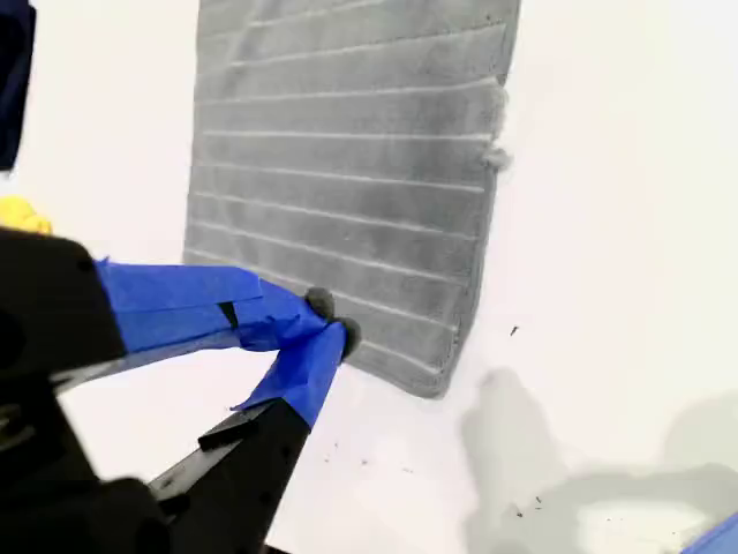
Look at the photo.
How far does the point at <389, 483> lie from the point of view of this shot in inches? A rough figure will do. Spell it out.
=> Twelve inches.
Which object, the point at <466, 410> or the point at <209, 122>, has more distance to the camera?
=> The point at <209, 122>.
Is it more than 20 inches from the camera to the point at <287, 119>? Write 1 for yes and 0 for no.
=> 0
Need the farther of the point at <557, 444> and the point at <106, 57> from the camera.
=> The point at <106, 57>.
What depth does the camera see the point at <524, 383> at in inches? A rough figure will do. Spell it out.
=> Ten inches.
